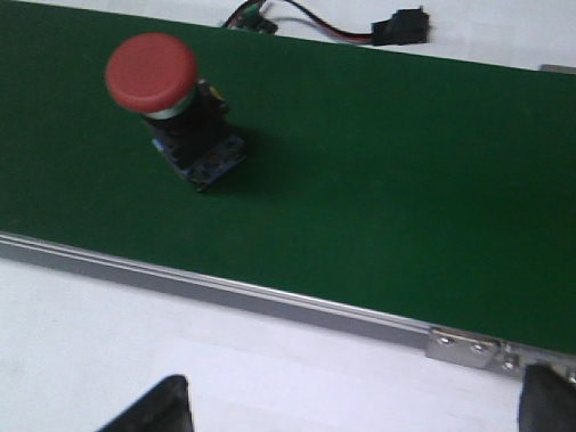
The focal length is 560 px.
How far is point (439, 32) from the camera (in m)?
0.400
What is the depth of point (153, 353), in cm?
34.1
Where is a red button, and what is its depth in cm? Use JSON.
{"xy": [152, 71], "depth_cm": 22.3}
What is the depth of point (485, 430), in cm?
31.2
